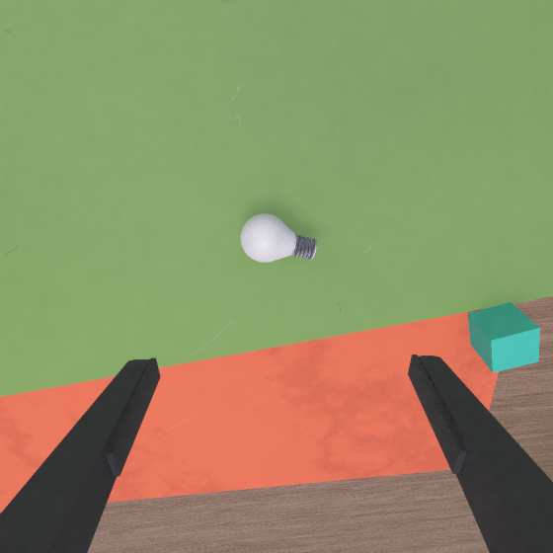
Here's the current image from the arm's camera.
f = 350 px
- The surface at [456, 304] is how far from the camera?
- approx. 258 millimeters
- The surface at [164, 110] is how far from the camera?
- approx. 192 millimeters
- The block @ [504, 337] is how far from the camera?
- approx. 234 millimeters
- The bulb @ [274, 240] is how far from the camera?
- approx. 200 millimeters
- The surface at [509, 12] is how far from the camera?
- approx. 174 millimeters
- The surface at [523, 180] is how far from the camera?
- approx. 215 millimeters
